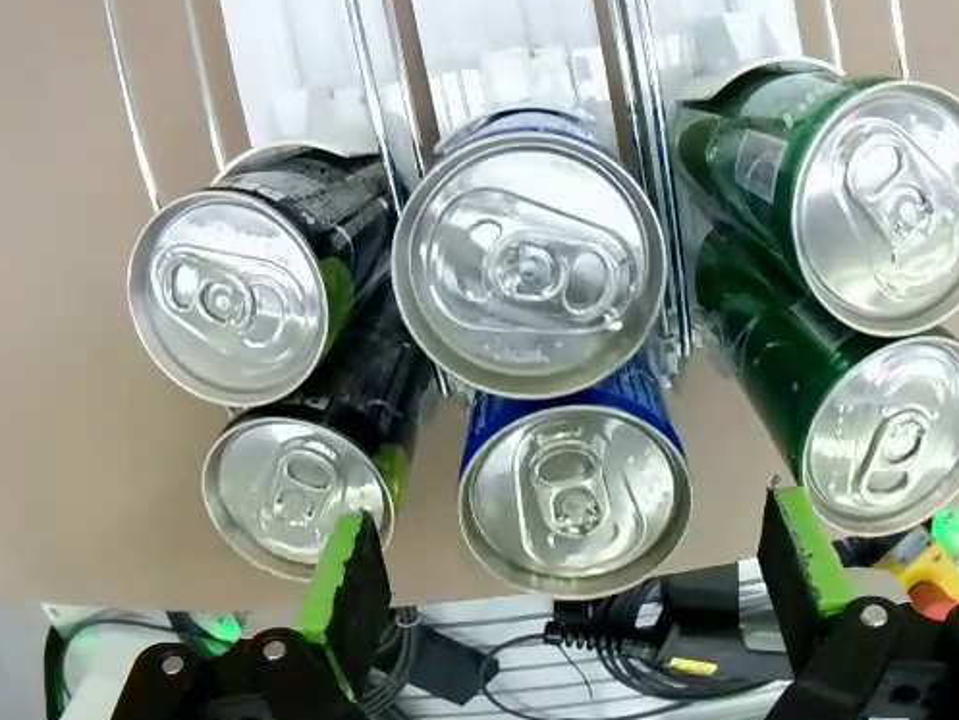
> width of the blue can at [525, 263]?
0.051 m
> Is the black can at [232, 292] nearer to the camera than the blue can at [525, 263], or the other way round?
the blue can
